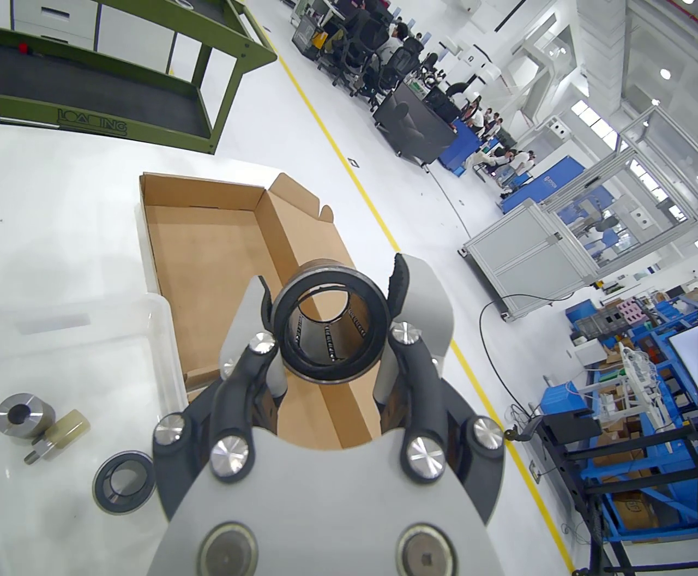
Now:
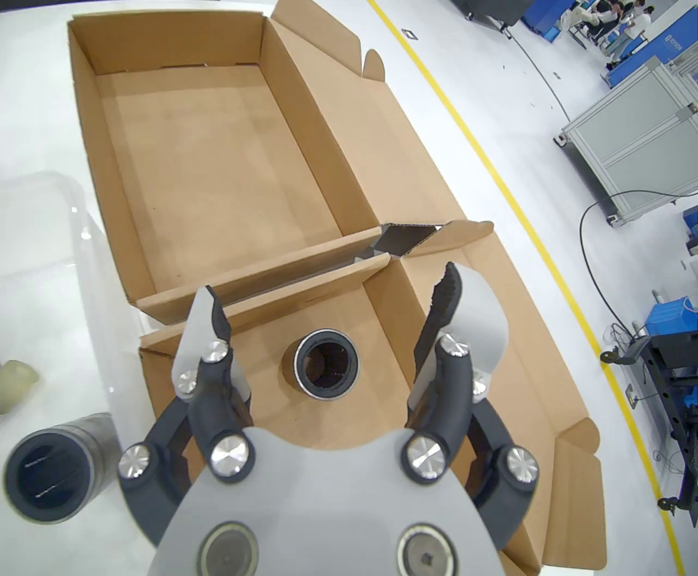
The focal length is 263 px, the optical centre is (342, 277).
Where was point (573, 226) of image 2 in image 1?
[474, 320]
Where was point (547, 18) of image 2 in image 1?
[456, 159]
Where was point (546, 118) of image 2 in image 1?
[452, 234]
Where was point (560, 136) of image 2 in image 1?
[462, 249]
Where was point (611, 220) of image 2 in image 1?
[504, 316]
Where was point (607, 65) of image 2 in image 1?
[501, 195]
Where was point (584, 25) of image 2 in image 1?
[484, 165]
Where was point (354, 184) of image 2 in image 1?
[312, 303]
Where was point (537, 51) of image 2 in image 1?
[448, 183]
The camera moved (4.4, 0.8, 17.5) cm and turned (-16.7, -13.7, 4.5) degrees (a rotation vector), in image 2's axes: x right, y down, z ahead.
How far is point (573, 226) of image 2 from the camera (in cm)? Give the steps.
In image 1: (474, 320)
Lens distortion: too large to triangulate
Estimated depth ≈ 176.0 cm
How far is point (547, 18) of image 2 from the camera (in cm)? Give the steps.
In image 1: (456, 159)
Lens distortion: too large to triangulate
Estimated depth ≈ 322.5 cm
